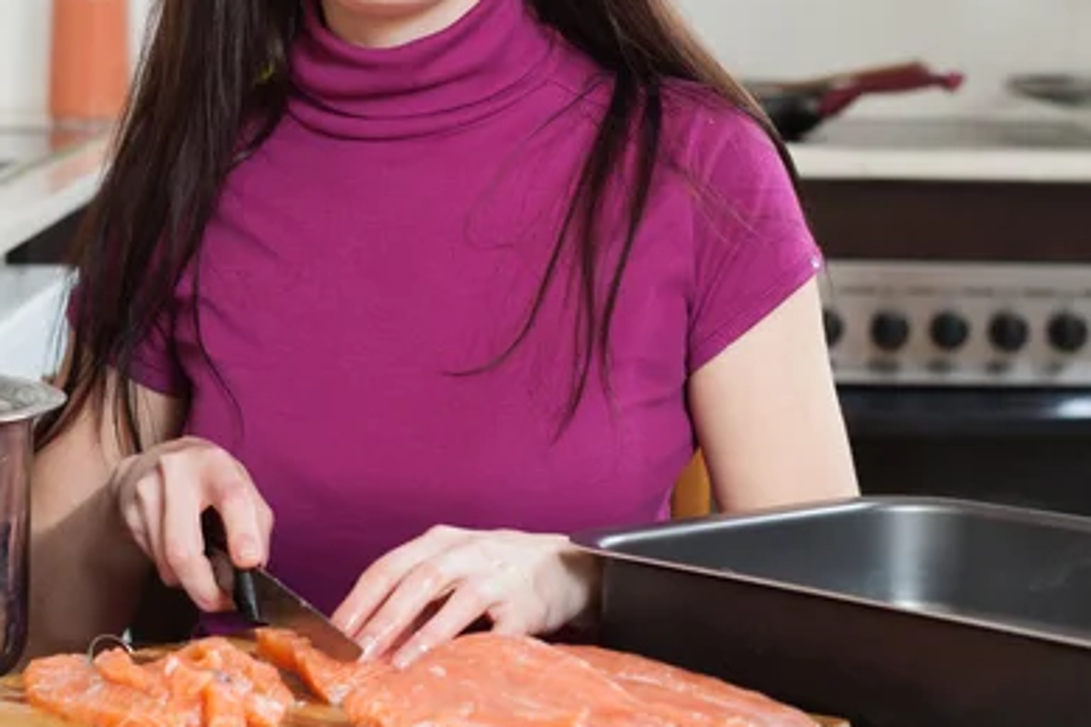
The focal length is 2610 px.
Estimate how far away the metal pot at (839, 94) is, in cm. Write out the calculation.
Opposite edges: (758, 103), (964, 77)
Physical size ≈ 26.4 cm
Size in the image = √((964 − 758)² + (103 − 77)²) = 208 px
Distance from the camera = focal length × physical size ÷ size in the image = 2610 × 26.4 ÷ 208 = 331.3 cm
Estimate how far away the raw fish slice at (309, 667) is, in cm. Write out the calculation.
Opposite edges: (254, 634), (371, 673)
Physical size ≈ 5.3 cm
Size in the image = √((371 − 254)² + (673 − 634)²) = 123 px
Distance from the camera = focal length × physical size ÷ size in the image = 2610 × 5.3 ÷ 123 = 112.5 cm
